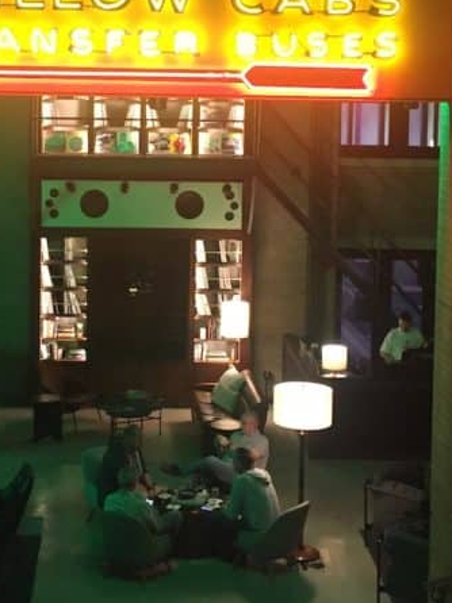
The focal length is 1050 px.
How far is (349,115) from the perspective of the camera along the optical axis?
15.5 metres

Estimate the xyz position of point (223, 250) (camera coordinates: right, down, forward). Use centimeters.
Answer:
(-3, -78, 1609)

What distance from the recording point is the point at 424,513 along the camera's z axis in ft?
34.6

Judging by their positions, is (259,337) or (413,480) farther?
(259,337)

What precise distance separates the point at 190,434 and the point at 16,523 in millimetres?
4638

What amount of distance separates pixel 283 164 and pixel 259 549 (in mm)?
6871

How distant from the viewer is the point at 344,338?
16197mm

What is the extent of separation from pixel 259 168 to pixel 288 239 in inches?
46.4

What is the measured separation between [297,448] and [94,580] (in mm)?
4893

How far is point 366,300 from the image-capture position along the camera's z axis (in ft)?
53.0

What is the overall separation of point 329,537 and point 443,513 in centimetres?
419

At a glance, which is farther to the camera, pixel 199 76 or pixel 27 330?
pixel 27 330

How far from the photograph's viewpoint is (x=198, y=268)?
16060 mm

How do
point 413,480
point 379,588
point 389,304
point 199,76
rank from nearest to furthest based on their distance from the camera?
point 199,76
point 379,588
point 413,480
point 389,304

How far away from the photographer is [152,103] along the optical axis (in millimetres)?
15424

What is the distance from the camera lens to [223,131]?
51.0 feet

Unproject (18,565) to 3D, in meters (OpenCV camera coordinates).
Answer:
(-1.99, 2.50, 10.30)

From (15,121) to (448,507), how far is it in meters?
9.94

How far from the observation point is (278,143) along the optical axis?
50.4ft

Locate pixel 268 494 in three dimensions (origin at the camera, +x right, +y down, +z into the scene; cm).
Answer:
(39, 178, 1022)

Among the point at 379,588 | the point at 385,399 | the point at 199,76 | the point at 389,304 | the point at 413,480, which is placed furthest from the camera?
the point at 389,304

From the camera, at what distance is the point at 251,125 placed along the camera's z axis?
1537cm

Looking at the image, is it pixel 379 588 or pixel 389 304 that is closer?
pixel 379 588
